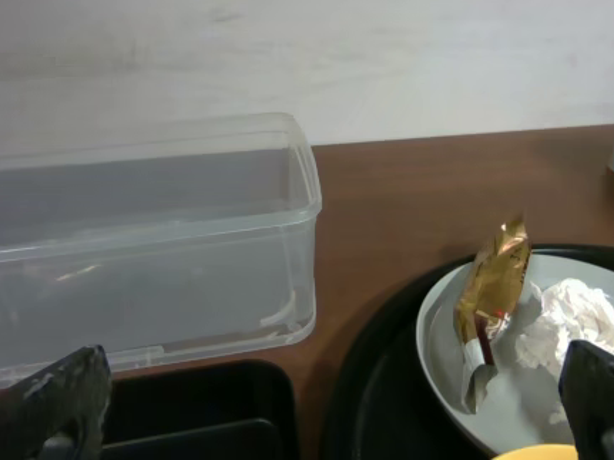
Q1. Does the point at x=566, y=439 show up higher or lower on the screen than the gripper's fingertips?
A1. lower

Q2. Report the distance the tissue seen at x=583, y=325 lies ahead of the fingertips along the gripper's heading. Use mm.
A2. 164 mm

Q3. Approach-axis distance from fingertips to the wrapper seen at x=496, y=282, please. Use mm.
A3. 195 mm

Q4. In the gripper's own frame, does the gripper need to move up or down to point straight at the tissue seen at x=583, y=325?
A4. down

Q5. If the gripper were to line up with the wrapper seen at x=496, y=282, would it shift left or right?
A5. right

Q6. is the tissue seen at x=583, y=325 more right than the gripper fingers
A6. yes

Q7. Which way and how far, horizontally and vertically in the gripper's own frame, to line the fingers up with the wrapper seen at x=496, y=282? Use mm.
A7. 110 mm to the right; 118 mm down

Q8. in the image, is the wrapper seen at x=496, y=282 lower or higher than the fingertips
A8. higher

